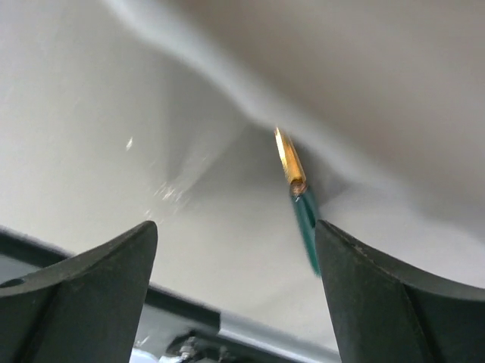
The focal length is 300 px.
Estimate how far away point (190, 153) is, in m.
0.139
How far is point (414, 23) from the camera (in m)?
0.094
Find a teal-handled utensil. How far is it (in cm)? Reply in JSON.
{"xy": [305, 206], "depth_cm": 15.1}
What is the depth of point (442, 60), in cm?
10.1
